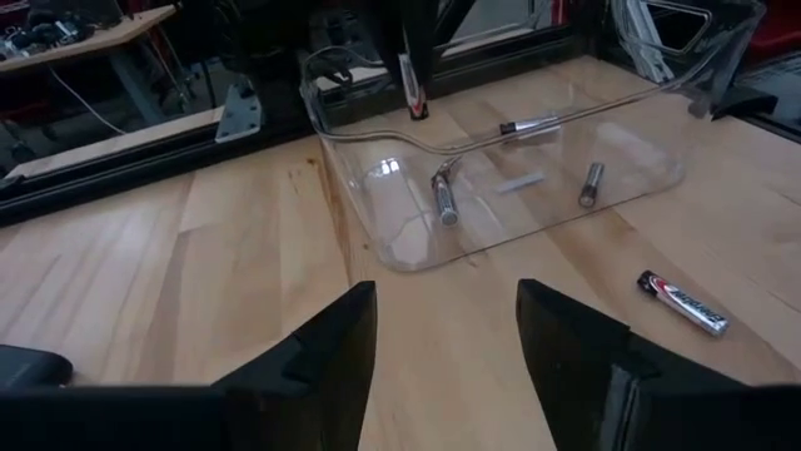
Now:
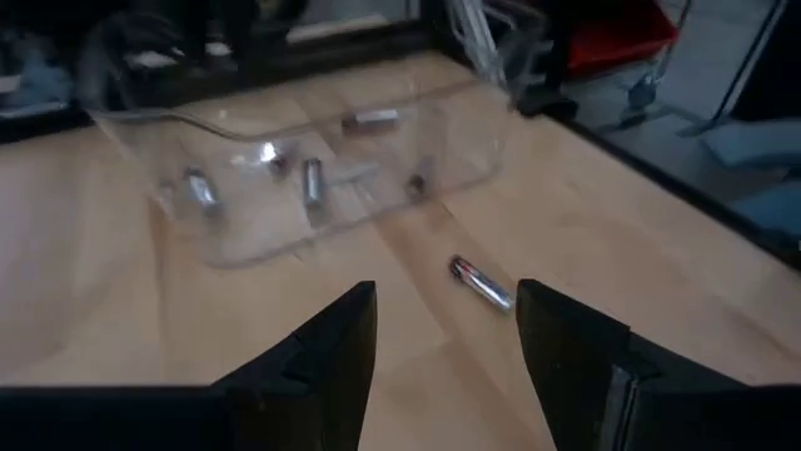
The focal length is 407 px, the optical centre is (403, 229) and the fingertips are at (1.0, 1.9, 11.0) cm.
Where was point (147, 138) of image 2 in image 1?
[357, 155]
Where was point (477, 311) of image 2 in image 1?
[678, 331]
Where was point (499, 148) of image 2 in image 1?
[684, 155]
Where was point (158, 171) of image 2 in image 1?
[360, 183]
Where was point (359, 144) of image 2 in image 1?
[520, 154]
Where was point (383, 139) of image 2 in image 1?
[545, 148]
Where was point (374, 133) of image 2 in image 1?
[535, 142]
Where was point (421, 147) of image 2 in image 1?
[588, 155]
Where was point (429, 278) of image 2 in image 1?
[615, 292]
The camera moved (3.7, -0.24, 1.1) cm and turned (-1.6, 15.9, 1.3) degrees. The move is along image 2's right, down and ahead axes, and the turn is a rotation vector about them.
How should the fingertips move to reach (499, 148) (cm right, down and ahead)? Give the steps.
Same point in image 1: (684, 155)
Lens distortion: small
Without the rotation = (684, 155) rotated by (1.6, -15.9, -1.3) degrees = (540, 149)
Disparity in x = 540 − 499 = 41 px
Pixels from centre = 540 − 403 = 137 px
Depth = (focal length × move right − pixels from centre × move ahead) / disparity = (407 × 3.7 − 137 × 1.1) / 41 = (1505.9 − 150.7) / 41 = 1355.2 / 41 = 33.1 cm
Right of the camera = (x − centre x) × depth / focal length = (499 − 403) × 33.1 / 407 = 7.8 cm
Down from the camera = (y − centre y) × depth / focal length = (148 − 229) × 33.1 / 407 = -6.6 cm
Offset = (right, down, depth) − fingertips = (7.8, -6.6, 33.1) − (1.0, 1.9, 11.0) = (6.8, -8.5, 22.1) cm
Between the fingers? no
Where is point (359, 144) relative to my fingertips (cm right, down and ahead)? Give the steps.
Same point in image 1: (520, 154)
Lens distortion: small
Without the rotation = (520, 154) rotated by (1.6, -15.9, -1.3) degrees = (403, 144)
Disparity in x = 403 − 359 = 44 px
Pixels from centre = 403 − 403 = 0 px
Depth = (focal length × move right − pixels from centre × move ahead) / disparity = (407 × 3.7 − 0 × 1.1) / 44 = (1505.9 − 0) / 44 = 1505.9 / 44 = 34.2 cm
Right of the camera = (x − centre x) × depth / focal length = (359 − 403) × 34.2 / 407 = -3.7 cm
Down from the camera = (y − centre y) × depth / focal length = (144 − 229) × 34.2 / 407 = -7.1 cm
Offset = (right, down, depth) − fingertips = (-3.7, -7.1, 34.2) − (1.0, 1.9, 11.0) = (-4.7, -9.0, 23.2) cm
Between the fingers? no
